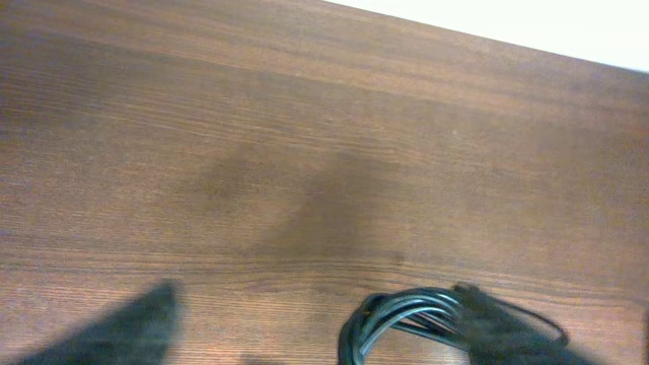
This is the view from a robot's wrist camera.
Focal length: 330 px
**Question:** Let me check the distance from the surface at <177, 86> to the surface at <48, 113>. In centimetres, please. Round it. Tell me briefly.
**Answer:** I'd say 14 cm.

**Question:** What distance separates the surface at <161, 146> from the camera? In centimetres, please. Round it. Tell me briefly.
**Answer:** Around 37 cm.

**Question:** Tell me the distance between the camera and the surface at <187, 346>. In centimetres, please. Round it. Tell me briefly.
**Answer:** Maybe 32 cm.

